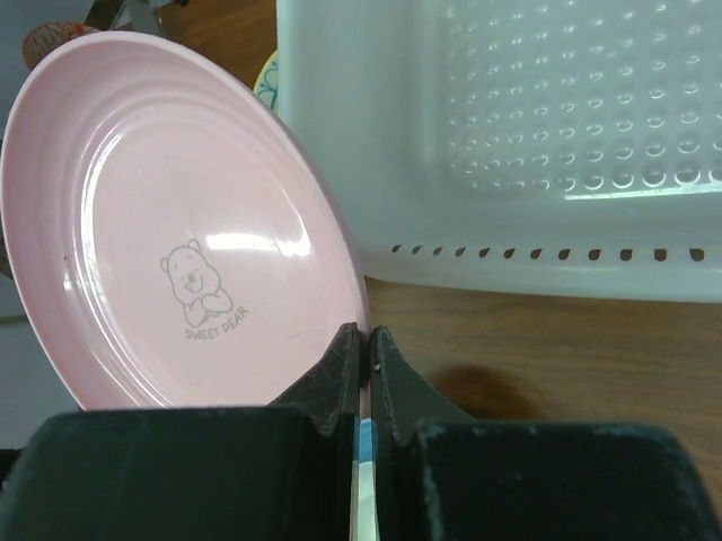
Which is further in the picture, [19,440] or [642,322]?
[19,440]

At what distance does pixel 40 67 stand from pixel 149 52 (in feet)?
0.16

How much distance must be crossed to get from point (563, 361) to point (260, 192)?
26.8cm

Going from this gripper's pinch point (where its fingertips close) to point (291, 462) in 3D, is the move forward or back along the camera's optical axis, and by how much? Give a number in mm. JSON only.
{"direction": "back", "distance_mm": 114}

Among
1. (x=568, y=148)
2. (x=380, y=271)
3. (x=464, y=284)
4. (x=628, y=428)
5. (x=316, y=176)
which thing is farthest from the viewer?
(x=568, y=148)

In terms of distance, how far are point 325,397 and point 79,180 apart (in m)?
0.18

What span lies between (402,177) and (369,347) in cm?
24.6

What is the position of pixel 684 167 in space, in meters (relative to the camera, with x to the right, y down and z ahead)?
(0.200, -0.070, 0.279)

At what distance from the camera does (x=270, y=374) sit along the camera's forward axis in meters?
0.19

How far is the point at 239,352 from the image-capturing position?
0.19m

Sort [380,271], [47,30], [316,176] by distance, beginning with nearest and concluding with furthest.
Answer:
[316,176], [380,271], [47,30]

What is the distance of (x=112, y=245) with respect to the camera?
20.8cm

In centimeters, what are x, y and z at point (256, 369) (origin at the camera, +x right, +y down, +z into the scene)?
(-4.9, 3.9, 19.0)

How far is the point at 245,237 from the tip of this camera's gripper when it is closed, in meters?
0.06

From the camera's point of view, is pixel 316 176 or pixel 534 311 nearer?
pixel 316 176

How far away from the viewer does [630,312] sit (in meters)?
0.31

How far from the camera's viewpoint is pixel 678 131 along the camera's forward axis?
10.98 inches

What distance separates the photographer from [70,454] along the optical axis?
0.104 ft

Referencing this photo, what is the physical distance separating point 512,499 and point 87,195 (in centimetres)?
22.9

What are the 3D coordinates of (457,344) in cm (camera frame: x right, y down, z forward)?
(7.4, 5.6, 37.6)

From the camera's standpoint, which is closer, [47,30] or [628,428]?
[628,428]

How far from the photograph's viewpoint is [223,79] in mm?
128

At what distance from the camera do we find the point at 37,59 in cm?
47.0

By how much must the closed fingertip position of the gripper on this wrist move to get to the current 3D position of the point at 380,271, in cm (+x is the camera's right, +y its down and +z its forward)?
(0.7, -2.1, 8.7)

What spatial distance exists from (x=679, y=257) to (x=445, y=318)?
222 millimetres

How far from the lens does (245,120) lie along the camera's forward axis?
15.0 cm

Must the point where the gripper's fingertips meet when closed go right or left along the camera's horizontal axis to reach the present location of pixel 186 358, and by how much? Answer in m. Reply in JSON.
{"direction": "left", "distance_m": 0.085}
